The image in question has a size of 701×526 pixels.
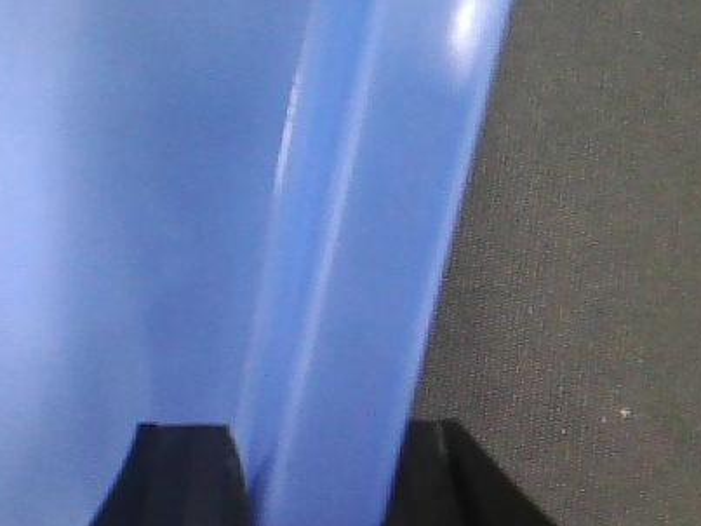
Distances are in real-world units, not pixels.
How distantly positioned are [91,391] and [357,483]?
0.245 feet

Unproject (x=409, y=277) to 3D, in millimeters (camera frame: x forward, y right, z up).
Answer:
(97, 7, -2)

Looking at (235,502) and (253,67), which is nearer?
(235,502)

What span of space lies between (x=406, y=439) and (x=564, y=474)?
0.206 metres

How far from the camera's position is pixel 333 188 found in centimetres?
9.9

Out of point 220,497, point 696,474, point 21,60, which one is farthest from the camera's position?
point 696,474

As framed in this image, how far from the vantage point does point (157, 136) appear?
146 mm

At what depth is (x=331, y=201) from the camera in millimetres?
99

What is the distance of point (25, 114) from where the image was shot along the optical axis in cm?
13.8

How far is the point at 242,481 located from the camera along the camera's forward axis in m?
0.100

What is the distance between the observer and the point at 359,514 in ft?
0.309

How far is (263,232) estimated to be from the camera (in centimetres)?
15.3

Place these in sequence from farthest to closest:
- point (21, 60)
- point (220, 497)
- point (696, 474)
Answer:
1. point (696, 474)
2. point (21, 60)
3. point (220, 497)

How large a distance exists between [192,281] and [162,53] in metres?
0.040

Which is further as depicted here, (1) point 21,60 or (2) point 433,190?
(1) point 21,60

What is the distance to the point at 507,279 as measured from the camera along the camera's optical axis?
0.914ft

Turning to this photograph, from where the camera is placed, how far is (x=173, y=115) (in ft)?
0.477

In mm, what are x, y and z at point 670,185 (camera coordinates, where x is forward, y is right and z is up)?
(303, 109, 27)

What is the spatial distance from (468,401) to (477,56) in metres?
0.188

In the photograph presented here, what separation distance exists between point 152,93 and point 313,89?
2.8cm

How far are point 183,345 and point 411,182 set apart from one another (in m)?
0.076

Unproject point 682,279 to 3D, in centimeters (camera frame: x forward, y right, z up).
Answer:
(30.3, 11.2, -0.6)

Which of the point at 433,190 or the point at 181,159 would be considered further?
the point at 181,159
